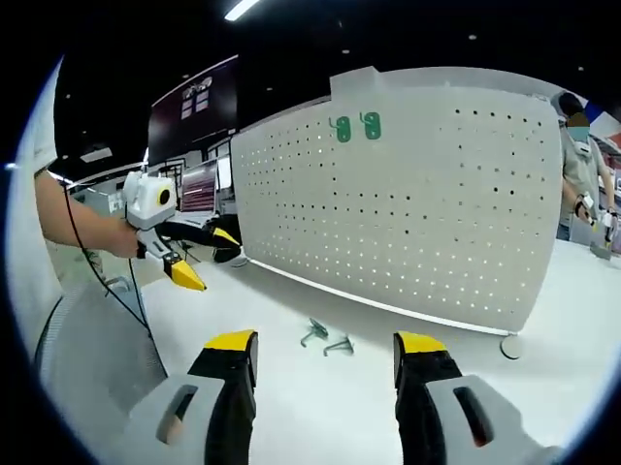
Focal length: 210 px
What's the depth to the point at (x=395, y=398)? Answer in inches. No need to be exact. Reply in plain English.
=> The distance between the lens and the point at (x=395, y=398) is 7 in.
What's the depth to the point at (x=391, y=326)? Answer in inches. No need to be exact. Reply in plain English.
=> The distance between the lens and the point at (x=391, y=326) is 12 in.
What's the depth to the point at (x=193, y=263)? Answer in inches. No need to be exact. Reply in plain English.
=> The distance between the lens and the point at (x=193, y=263) is 23 in.
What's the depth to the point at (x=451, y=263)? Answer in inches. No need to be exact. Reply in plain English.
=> The distance between the lens and the point at (x=451, y=263) is 10 in.
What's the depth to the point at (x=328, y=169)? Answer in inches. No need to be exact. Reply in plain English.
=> The distance between the lens and the point at (x=328, y=169) is 13 in.
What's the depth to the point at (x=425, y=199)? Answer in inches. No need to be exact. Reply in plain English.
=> The distance between the lens and the point at (x=425, y=199) is 10 in.
